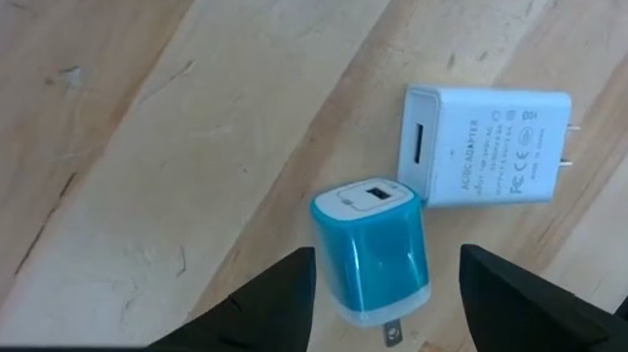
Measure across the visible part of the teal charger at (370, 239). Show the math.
Physical size ≈ 4.3 cm
Edges: (361, 181), (385, 324)
Apparent size = √((385 − 361)² + (324 − 181)²) = 145 px
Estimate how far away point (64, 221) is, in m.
0.11
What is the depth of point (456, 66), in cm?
13.2
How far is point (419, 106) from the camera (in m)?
0.12
